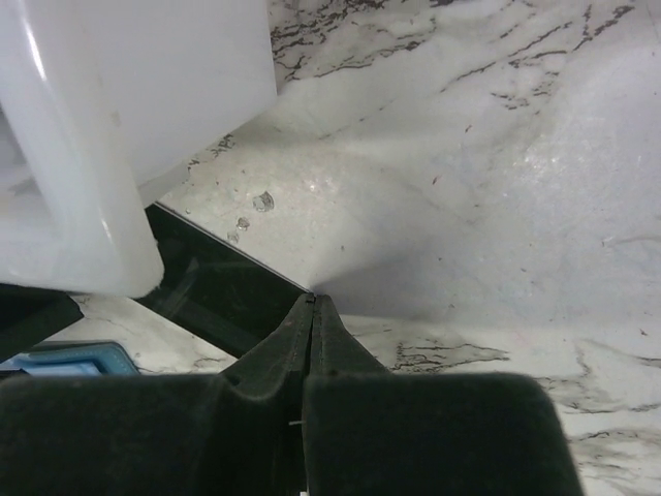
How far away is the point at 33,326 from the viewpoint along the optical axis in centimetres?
16.9

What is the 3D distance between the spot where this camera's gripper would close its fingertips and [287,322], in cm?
3.5

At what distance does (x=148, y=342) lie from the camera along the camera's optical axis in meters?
0.191

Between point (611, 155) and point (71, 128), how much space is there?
0.117 m

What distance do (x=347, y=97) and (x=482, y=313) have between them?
83mm

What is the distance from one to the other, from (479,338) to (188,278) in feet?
0.371

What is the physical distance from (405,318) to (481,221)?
0.046m

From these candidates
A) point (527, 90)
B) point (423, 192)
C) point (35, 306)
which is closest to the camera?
point (527, 90)

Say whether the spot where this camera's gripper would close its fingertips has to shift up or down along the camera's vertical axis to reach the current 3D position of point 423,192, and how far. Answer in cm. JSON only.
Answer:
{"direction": "up", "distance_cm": 3.7}

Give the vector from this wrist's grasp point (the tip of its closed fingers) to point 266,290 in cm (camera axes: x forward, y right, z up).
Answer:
(0.6, -2.0, 0.4)

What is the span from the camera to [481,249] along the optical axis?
0.411 ft

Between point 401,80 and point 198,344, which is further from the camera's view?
point 198,344

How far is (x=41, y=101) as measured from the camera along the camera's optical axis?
4.0 centimetres

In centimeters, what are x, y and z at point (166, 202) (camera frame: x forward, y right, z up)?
(14.5, -6.0, 1.8)

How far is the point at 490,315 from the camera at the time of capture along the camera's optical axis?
137 mm

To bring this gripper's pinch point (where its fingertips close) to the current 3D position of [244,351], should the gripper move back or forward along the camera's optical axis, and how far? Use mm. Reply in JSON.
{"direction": "forward", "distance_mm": 27}

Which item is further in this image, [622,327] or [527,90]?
[622,327]

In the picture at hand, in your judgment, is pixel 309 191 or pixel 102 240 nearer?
pixel 102 240

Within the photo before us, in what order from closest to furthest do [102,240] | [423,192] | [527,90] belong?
[102,240] < [527,90] < [423,192]

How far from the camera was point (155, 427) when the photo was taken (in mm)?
31

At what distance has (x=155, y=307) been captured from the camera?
17.6cm

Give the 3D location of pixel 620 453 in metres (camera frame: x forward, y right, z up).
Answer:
(0.154, 0.111, -0.078)

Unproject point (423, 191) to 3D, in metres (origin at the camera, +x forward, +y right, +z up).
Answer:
(0.120, 0.027, 0.018)

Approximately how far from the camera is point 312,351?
0.093 metres

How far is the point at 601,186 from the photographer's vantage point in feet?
0.353

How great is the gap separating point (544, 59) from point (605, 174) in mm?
35
